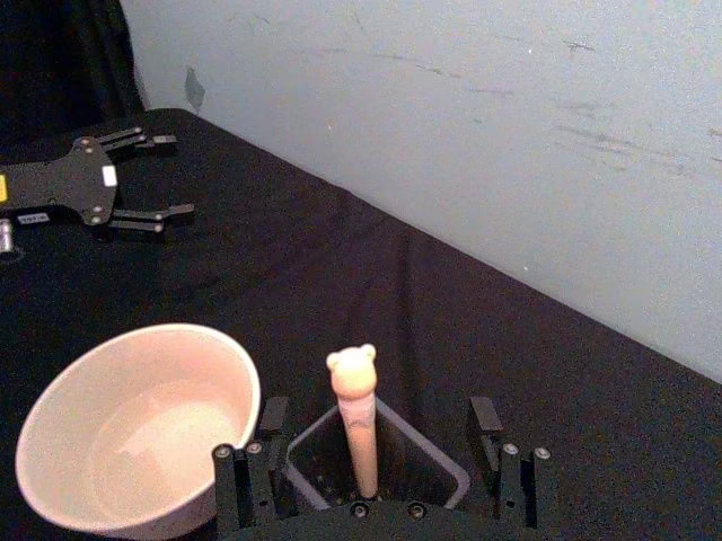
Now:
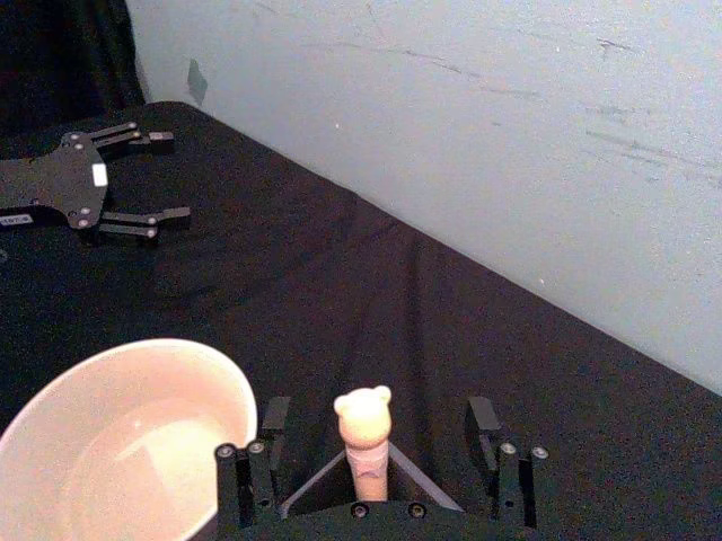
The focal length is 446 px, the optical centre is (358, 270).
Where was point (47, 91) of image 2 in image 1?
[50, 101]
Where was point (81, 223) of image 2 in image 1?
[94, 220]
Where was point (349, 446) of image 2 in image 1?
[340, 398]
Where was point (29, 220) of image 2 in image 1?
[46, 218]
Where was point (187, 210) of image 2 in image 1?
[191, 206]
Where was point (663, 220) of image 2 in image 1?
[632, 206]
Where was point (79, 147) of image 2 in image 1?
[89, 150]
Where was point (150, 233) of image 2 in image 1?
[157, 229]
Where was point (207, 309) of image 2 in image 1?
[210, 302]
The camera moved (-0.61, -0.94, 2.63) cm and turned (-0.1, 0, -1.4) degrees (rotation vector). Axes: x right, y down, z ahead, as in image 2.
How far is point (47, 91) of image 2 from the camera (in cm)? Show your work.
Same point in image 1: (50, 101)
Lens distortion: small
With the camera's turn undone = (50, 101) rotated by (0.1, 0, 1.4) degrees = (54, 93)
Parallax in x = 54 - 47 = 7 px, too small to triangulate
Depth by eye: about 80.3 cm
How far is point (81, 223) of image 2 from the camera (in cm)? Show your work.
Same point in image 1: (94, 220)
Lens distortion: small
With the camera's turn undone = (94, 220) rotated by (0.1, 0, 1.4) degrees = (95, 213)
Parallax in x = 95 - 81 = 14 px
Pixels from centre = 95 - 358 = -263 px
Depth = (focal length * move right - pixels from centre * move ahead) / parallax = (446 * (-0.61) - (-263) * 2.63) / 14 = (-272.06 - (-691.69)) / 14 = 419.63 / 14 = 30.0 cm
